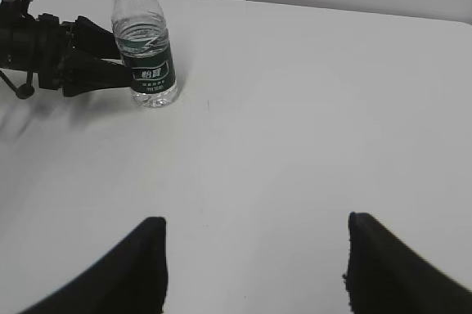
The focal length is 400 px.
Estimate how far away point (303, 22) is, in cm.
64.0
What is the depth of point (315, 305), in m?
0.351
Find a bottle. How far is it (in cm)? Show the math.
Location: (145, 52)
Edges: (118, 49), (168, 36)
Span in pixels = sqrt((168 - 118)^2 + (49 - 36)^2) = 52 px
Real span: about 5.6 cm
Distance = focal length * real span / span in pixels = 400 * 5.6 / 52 = 43.1 cm
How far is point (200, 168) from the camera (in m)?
0.442
